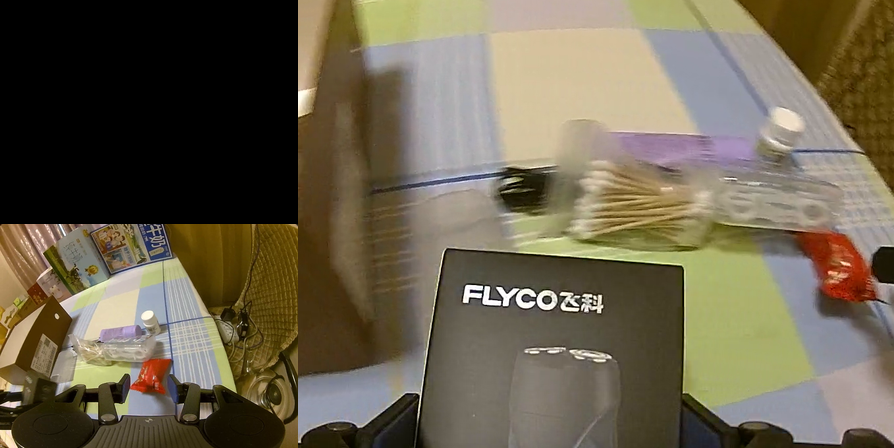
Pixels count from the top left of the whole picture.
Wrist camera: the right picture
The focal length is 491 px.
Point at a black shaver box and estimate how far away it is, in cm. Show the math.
Pixel: (554, 384)
Edges: (423, 388), (680, 406)
Size in the image = √((680 − 423)² + (406 − 388)²) = 258 px
Real size ≈ 7.0 cm
Distance = focal length × real size / size in the image = 491 × 7.0 / 258 = 13.3 cm
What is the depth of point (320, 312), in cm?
18.0
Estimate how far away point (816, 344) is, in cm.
25.5
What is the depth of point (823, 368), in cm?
24.7
